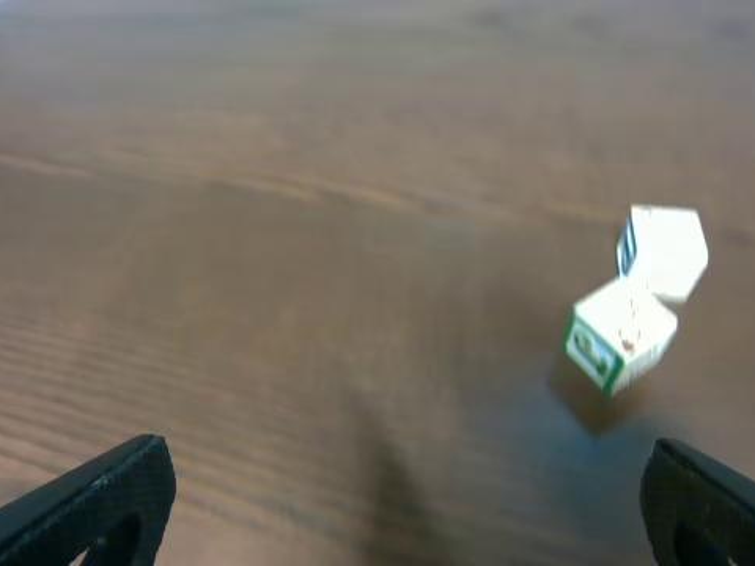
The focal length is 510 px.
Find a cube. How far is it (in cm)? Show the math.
Pixel: (622, 329)
Edge pixels: (581, 367), (654, 297)
Size in the image = sqrt((654 - 581)^2 + (367 - 297)^2) = 101 px
Physical size: about 4.1 cm
Distance = focal length * physical size / size in the image = 510 * 4.1 / 101 = 20.7 cm
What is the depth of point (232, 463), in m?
0.206
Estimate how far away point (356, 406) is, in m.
0.219
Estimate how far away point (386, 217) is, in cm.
29.2
